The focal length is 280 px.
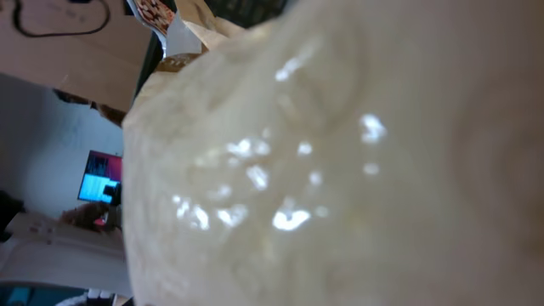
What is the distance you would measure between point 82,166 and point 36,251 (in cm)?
322.6

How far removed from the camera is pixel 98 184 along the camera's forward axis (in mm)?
2889

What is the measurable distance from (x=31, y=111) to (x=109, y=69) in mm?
2974

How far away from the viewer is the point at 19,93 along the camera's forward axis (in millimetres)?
2877

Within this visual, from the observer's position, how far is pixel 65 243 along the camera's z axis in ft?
1.03

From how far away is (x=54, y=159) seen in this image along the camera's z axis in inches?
115.98

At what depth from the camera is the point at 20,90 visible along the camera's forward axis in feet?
9.44

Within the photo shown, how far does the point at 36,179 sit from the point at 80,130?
0.69m

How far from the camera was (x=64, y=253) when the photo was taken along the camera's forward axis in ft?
1.03

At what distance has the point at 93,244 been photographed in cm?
33.2

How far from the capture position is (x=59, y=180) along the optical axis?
295.3 centimetres

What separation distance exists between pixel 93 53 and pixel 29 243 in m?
0.65

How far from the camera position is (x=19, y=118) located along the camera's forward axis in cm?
288.7

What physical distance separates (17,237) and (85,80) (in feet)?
2.04

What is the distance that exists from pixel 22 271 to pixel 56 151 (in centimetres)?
333.4

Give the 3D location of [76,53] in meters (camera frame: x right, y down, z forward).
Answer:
(-0.541, -0.272, 0.763)

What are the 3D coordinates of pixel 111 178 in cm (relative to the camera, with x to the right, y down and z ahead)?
(-167.5, 29.1, 290.9)

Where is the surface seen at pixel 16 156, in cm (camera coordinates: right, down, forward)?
(-268.4, 5.7, 289.7)
